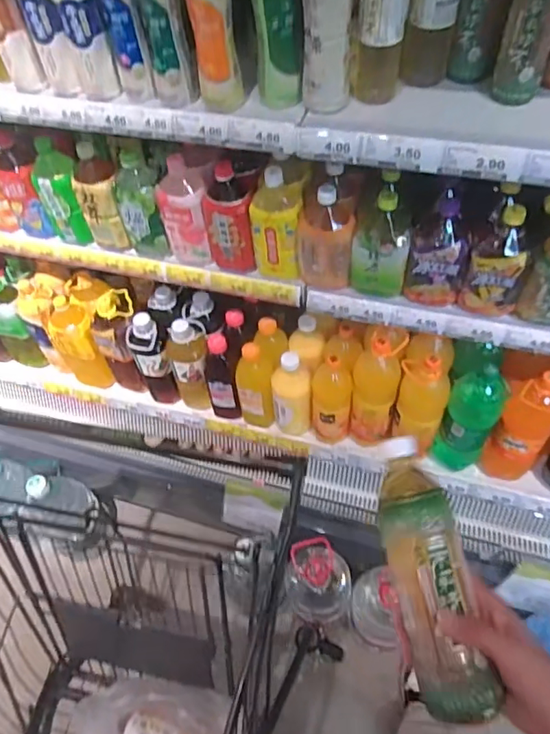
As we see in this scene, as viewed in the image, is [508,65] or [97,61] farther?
[97,61]

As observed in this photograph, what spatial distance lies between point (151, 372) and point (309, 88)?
71.8cm

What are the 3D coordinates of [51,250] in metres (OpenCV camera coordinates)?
(-0.468, -0.244, 1.096)

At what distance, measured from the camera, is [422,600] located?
41.9 centimetres

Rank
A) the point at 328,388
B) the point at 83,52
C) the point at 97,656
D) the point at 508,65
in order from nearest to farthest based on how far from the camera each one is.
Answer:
the point at 508,65, the point at 83,52, the point at 97,656, the point at 328,388

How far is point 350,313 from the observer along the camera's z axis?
98.3 centimetres

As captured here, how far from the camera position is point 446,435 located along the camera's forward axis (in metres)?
1.073

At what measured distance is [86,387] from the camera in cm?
135.6

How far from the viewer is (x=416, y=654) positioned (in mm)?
422

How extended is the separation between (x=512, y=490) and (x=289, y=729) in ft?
2.454

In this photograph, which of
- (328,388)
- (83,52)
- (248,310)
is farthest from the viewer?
(248,310)

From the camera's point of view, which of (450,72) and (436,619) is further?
(450,72)

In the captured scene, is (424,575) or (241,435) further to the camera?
(241,435)

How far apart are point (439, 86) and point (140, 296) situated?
0.818 meters

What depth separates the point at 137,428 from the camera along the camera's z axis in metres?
1.352

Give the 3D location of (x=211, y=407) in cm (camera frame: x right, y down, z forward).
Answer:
(-15.3, 9.7, 126.4)

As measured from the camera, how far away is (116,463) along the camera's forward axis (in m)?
1.417

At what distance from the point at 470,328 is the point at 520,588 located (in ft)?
1.834

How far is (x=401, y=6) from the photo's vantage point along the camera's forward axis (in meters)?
0.644

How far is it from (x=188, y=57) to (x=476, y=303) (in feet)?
1.921

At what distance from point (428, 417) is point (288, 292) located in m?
0.379

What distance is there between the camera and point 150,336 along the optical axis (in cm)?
116.3

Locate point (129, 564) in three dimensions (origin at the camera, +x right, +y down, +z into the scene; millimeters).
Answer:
(-211, 286, 756)
